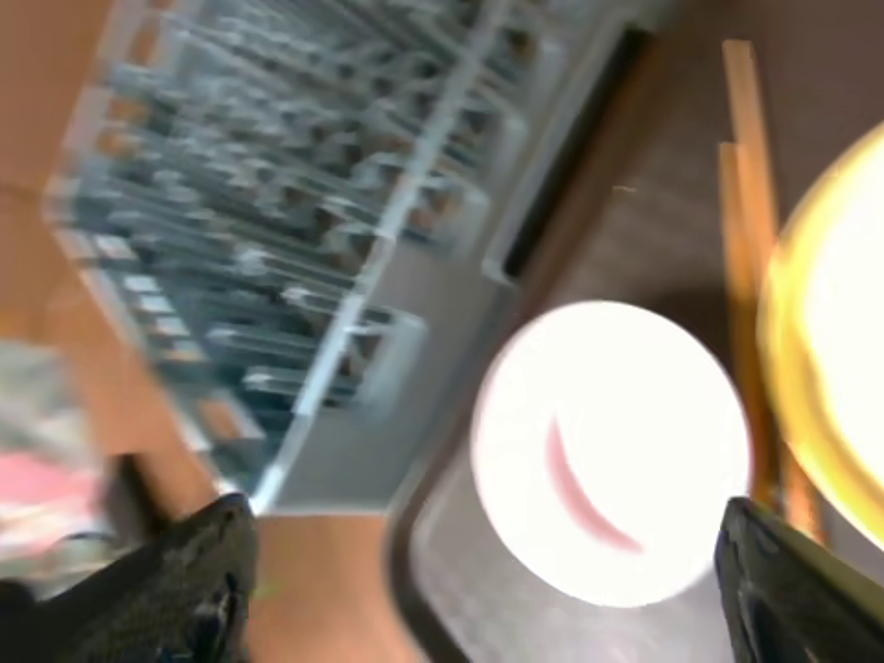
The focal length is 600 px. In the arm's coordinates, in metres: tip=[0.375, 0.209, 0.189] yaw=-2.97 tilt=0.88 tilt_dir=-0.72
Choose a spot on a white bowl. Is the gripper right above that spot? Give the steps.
White bowl: at (614, 452)
Going straight down, the gripper lands at: (765, 497)
Offset right in the image ≈ -0.065 m
Offset up in the image ≈ 0.018 m
Image right, in the arm's axes = (cos(yaw), sin(yaw)) = (cos(-2.97), sin(-2.97)) = (-0.985, -0.171)
Image up, in the arm's axes = (-sin(yaw), cos(yaw)) = (0.171, -0.985)
Move = offset right × image right + offset up × image up = -0.065 × (-0.985, -0.171) + 0.018 × (0.171, -0.985) = (0.067, -0.007) m
New position = tip + move = (0.375, 0.209) + (0.067, -0.007) = (0.442, 0.202) m
Distance to move = √(0.067² + (-0.007)²) = 0.067 m
Lined up (within 0.02 m)? 0.067 ≥ 0.02, so no
